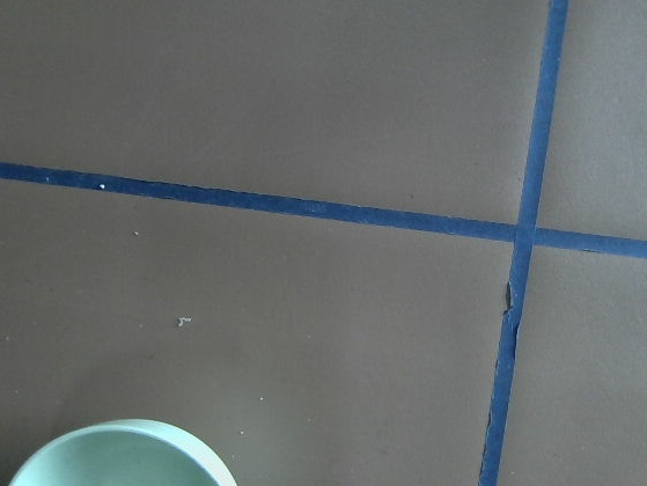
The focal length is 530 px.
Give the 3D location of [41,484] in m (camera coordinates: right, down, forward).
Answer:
(-0.151, 0.129, 0.284)

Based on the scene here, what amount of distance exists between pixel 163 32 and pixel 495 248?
23.1 centimetres

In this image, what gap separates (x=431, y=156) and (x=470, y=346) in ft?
0.368

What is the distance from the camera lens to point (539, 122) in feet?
0.991

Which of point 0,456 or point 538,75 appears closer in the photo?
point 538,75

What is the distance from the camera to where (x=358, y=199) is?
311 mm

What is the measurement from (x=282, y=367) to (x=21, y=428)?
17.0cm

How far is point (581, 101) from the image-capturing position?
0.985 ft

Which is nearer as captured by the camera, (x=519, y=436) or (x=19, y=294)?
(x=519, y=436)

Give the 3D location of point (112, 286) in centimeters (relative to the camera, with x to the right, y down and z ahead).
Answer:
(-12.8, 2.6, 32.5)

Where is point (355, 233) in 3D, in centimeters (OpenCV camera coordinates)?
(1.9, -0.6, 31.2)

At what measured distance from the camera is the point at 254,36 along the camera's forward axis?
1.027 feet

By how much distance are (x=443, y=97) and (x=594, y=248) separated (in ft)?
0.395

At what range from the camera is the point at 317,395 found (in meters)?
0.317

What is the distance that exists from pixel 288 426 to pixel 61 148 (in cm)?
21.6

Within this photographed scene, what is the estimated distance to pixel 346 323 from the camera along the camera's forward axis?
0.315m

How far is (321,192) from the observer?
12.32 inches

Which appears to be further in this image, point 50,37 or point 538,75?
point 50,37

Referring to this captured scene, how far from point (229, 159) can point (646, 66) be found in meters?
0.241

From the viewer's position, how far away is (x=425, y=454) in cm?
31.4

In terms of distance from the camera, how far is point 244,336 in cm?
32.0
